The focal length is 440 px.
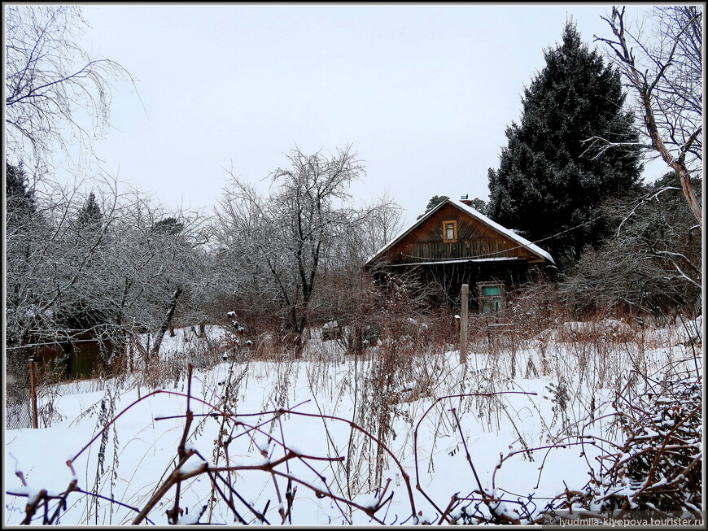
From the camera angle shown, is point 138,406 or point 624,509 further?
point 138,406

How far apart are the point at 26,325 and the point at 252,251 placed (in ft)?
36.3

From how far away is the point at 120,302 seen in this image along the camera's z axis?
830 cm

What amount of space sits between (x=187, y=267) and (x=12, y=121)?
10657mm

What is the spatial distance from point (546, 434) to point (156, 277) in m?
10.5

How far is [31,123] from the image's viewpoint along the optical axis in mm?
2516

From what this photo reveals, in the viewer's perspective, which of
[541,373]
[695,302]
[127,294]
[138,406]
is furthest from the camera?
[127,294]

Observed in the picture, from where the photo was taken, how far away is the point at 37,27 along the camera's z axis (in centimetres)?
216

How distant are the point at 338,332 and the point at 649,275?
8.38 meters

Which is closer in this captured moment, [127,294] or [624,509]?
[624,509]

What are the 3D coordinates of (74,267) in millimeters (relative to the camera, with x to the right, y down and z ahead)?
(-3762, 22, 5855)

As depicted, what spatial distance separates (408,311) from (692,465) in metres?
3.77

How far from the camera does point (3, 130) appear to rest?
1.15 metres

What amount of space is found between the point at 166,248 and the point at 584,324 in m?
9.89

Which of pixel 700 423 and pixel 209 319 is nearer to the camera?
pixel 700 423

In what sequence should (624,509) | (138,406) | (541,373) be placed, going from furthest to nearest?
1. (541,373)
2. (138,406)
3. (624,509)

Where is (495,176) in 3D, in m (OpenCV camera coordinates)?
(6.93, -4.39, 21.36)

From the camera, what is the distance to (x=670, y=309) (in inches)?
325

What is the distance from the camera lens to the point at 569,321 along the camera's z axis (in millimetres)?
6926

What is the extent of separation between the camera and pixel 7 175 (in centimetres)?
304

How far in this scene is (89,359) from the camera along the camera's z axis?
880cm

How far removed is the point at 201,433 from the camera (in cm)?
267

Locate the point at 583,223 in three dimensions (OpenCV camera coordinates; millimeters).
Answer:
(9832, -1816, 18672)
